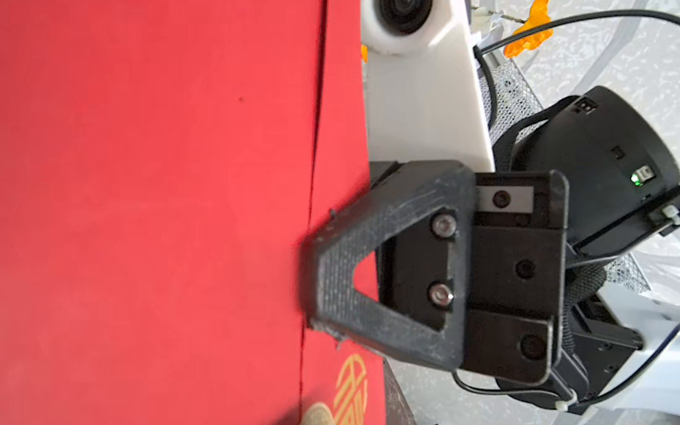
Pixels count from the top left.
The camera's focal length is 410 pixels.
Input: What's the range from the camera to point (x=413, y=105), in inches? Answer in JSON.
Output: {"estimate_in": 6.6}
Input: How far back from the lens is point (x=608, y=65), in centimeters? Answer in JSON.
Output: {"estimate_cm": 71.3}
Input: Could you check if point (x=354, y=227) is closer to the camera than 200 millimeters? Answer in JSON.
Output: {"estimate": true}
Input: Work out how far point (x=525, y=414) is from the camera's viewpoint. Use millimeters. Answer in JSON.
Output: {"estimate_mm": 758}
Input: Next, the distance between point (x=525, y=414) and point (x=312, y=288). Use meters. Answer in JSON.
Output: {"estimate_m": 0.800}
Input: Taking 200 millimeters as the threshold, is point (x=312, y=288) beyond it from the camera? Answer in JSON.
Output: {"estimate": false}
